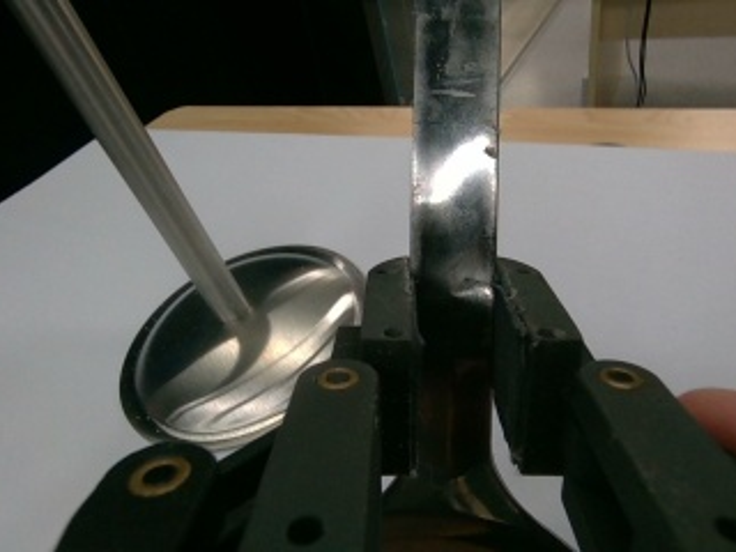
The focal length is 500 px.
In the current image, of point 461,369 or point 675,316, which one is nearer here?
point 461,369

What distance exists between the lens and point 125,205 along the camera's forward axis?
46.0 centimetres

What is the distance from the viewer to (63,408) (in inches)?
11.49

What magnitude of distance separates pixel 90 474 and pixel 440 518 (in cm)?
22.7

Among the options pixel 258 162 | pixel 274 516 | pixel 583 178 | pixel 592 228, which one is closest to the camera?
pixel 274 516

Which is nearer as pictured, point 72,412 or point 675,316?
point 675,316

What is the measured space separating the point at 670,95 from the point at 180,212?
1.931 m

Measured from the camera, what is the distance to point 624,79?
1.628 m

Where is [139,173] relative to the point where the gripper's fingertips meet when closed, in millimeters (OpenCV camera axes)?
(-113, -49, 106)

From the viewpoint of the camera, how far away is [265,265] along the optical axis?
1.086 ft

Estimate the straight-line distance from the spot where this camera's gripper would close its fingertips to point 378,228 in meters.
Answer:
0.235

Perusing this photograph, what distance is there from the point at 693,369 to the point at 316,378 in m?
0.202

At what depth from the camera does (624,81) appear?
1.627m

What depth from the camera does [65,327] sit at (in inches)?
13.63

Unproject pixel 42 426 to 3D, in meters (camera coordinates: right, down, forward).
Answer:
(-0.175, 0.082, 0.285)

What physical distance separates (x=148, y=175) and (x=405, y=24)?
173.1cm

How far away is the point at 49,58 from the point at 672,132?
0.394 metres

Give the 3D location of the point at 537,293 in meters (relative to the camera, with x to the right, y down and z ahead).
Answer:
(0.031, 0.003, 0.088)

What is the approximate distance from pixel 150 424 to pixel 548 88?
2007mm

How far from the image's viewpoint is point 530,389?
0.076 meters

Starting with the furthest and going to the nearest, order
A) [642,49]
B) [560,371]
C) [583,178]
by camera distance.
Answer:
[642,49]
[583,178]
[560,371]

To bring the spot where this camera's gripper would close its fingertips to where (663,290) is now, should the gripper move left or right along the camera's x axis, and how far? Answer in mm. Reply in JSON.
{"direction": "right", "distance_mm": 131}

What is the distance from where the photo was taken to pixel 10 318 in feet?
1.220

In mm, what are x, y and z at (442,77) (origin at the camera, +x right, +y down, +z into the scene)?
(14, -38, 94)

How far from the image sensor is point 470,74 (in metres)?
0.093

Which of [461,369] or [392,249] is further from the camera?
[392,249]

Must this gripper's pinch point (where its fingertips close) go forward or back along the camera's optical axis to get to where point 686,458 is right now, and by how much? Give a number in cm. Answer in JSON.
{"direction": "back", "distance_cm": 5.8}
